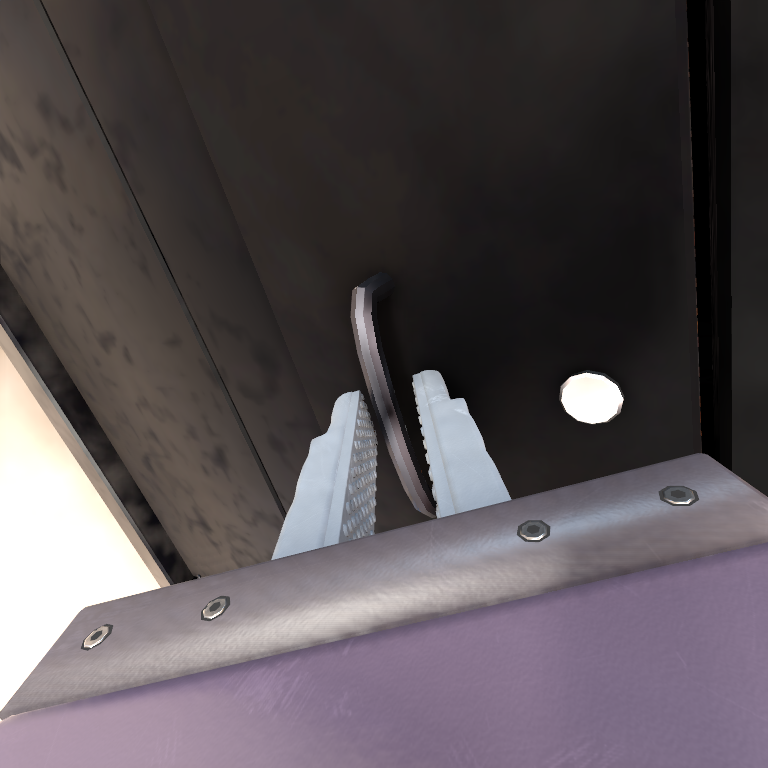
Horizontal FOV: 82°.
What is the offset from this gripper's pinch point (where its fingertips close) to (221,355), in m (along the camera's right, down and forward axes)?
(-0.106, -0.028, 0.093)

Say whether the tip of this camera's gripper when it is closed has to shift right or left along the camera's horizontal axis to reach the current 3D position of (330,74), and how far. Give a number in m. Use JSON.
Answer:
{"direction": "left", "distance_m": 0.022}

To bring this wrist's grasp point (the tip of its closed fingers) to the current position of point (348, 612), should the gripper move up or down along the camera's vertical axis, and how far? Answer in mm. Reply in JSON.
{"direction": "down", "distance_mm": 21}

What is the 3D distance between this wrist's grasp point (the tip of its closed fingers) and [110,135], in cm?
21.2

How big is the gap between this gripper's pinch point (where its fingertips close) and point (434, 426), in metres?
0.057

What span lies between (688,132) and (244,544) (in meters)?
0.413

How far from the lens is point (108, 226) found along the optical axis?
0.907 ft

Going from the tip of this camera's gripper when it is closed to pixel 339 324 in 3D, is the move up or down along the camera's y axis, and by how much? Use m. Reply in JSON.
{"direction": "up", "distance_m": 0.036}

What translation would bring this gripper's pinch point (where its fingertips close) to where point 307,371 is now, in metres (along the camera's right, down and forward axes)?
(-0.043, -0.016, 0.038)

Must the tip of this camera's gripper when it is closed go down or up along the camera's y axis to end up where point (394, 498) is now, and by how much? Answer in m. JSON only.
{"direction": "down", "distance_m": 0.051}

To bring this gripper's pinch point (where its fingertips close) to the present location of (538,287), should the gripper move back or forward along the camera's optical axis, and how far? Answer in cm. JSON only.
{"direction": "back", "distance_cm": 4.2}

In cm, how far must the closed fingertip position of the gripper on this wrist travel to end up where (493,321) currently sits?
5.5

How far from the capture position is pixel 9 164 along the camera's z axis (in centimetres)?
30.4

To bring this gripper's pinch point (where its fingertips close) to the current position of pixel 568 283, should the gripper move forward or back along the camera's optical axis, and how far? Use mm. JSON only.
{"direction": "back", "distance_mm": 47}

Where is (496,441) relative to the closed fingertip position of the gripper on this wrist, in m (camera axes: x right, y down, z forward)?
(0.042, 0.014, -0.003)

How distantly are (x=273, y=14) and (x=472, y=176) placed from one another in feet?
0.284

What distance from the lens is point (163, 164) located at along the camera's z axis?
0.225 metres

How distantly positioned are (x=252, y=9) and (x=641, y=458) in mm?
202

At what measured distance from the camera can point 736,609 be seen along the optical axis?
45 millimetres

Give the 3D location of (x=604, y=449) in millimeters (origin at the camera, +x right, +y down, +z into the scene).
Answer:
(79, 23, 158)
